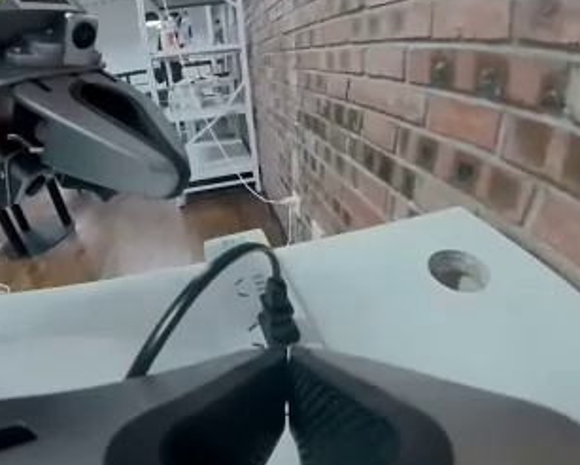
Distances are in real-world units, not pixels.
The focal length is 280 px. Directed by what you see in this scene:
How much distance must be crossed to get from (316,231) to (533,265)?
2.379 feet

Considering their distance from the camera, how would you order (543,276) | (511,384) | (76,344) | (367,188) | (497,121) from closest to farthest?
(511,384) → (76,344) → (543,276) → (497,121) → (367,188)

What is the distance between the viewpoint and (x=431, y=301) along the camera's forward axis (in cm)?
21.4

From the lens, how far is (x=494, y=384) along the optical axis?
151mm

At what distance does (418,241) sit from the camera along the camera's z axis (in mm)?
278

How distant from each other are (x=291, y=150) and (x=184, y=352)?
0.95 m

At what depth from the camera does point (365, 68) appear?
18.07 inches

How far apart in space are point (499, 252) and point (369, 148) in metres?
0.33

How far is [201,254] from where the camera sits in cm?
146.6

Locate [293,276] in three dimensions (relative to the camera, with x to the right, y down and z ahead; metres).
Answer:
(0.003, 0.039, 0.250)

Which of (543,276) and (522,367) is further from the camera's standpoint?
(543,276)

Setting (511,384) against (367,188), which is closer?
(511,384)

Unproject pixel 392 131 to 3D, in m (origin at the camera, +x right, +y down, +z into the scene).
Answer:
(0.168, -0.164, 0.433)

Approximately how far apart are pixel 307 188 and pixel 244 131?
57.25 inches

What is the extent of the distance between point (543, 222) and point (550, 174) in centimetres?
4.7

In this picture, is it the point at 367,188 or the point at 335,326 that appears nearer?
the point at 335,326

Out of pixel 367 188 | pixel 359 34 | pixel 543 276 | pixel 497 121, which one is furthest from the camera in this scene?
pixel 367 188

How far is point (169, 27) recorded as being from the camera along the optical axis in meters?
1.36

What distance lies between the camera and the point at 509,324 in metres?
0.18

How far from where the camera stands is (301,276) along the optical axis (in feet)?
0.82

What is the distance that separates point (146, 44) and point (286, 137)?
1053 mm

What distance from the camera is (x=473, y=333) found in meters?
0.18

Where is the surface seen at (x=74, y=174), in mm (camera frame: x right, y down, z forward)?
(-113, -28, 127)
